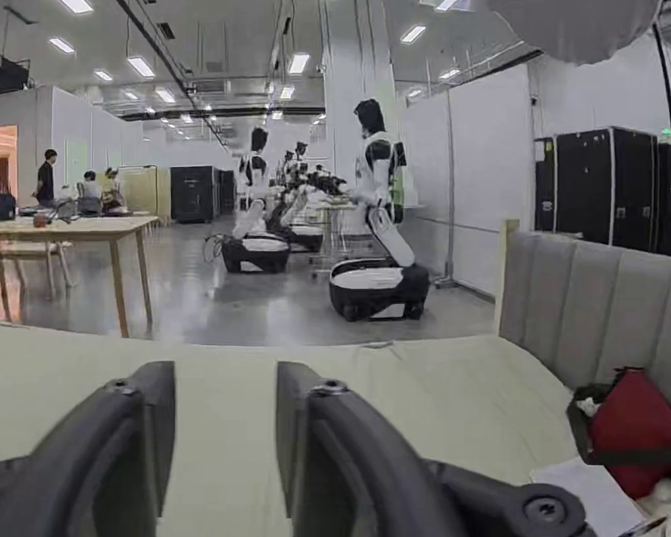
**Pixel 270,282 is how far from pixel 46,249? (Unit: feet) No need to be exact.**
7

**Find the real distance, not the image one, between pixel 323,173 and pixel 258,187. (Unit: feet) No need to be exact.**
5

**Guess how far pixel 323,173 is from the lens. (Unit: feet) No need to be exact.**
8

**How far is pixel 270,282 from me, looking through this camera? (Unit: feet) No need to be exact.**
12

